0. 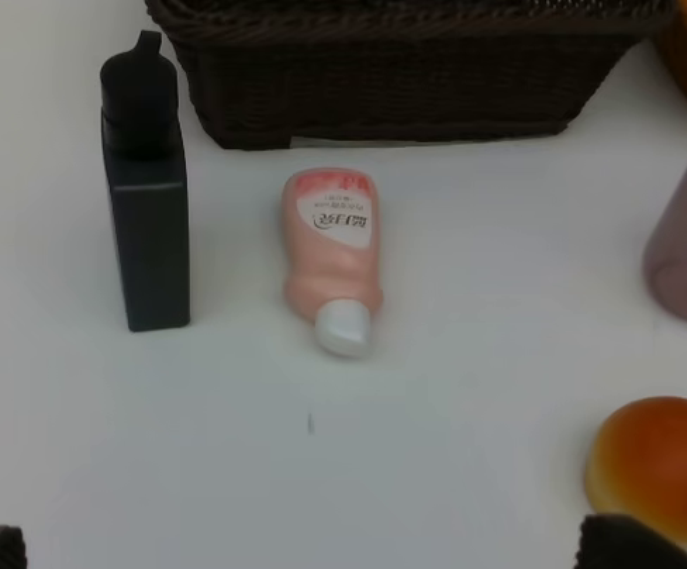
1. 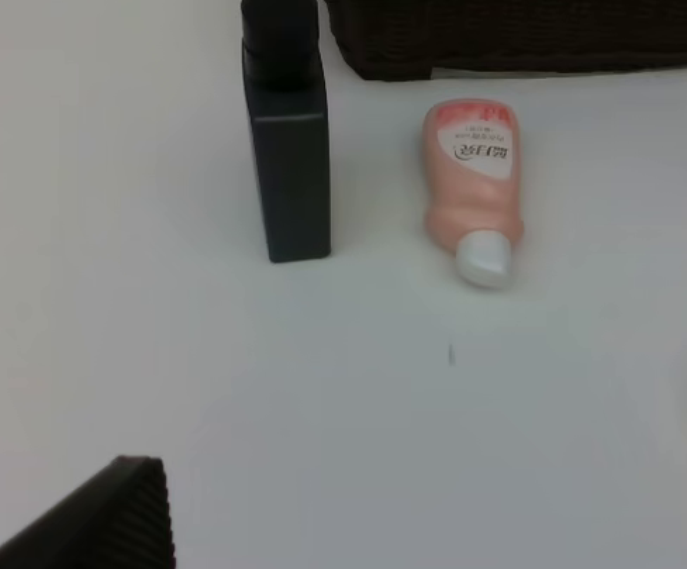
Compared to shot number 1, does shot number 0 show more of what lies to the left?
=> no
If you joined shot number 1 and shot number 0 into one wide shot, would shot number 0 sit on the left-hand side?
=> no
